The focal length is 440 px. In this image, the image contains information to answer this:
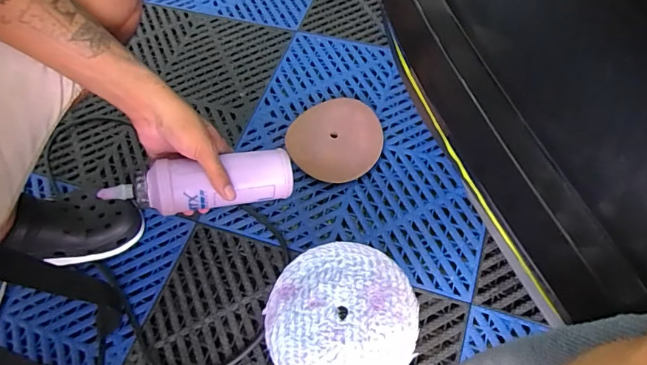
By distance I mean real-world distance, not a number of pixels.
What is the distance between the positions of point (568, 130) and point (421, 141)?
0.481 meters

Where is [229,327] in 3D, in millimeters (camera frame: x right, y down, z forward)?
(-120, 186, 574)

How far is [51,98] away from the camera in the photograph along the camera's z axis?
1.459 feet

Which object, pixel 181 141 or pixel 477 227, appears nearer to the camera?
pixel 181 141

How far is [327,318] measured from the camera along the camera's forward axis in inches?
16.26

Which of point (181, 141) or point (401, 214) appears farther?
point (401, 214)

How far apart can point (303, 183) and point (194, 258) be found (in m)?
0.186

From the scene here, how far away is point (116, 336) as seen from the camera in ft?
1.924

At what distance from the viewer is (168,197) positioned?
1.571 ft

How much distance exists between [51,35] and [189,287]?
0.349 meters

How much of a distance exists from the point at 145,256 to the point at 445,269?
417 mm

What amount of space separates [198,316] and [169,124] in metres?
0.270

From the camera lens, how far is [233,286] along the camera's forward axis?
0.598 metres

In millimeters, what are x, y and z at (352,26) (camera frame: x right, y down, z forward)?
(56, -290, 807)

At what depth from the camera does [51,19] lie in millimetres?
385

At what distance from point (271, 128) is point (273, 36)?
211 mm

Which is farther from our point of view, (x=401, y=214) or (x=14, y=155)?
(x=401, y=214)

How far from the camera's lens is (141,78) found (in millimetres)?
431

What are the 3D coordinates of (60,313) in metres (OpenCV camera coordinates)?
(-0.351, 0.175, 0.614)

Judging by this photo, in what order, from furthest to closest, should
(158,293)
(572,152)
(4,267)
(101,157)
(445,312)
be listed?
1. (101,157)
2. (158,293)
3. (445,312)
4. (4,267)
5. (572,152)

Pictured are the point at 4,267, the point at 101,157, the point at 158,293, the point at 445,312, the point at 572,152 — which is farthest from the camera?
the point at 101,157

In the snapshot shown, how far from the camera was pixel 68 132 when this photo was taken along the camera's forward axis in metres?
0.763

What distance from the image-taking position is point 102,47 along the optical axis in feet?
1.352
